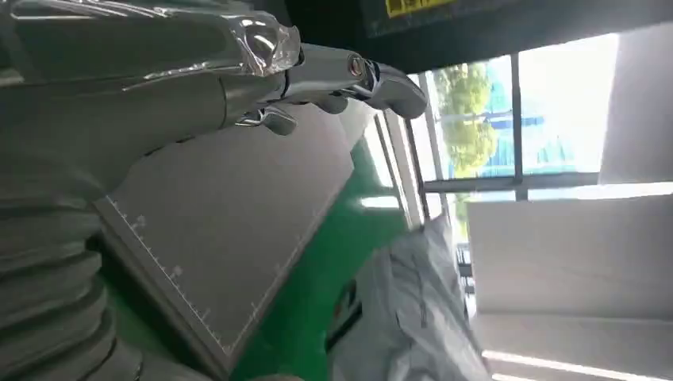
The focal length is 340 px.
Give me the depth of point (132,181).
about 23.1 cm
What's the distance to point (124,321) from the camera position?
about 23.3 cm
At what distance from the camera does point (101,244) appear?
about 21.3 cm
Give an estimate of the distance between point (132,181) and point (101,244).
about 4.5 cm
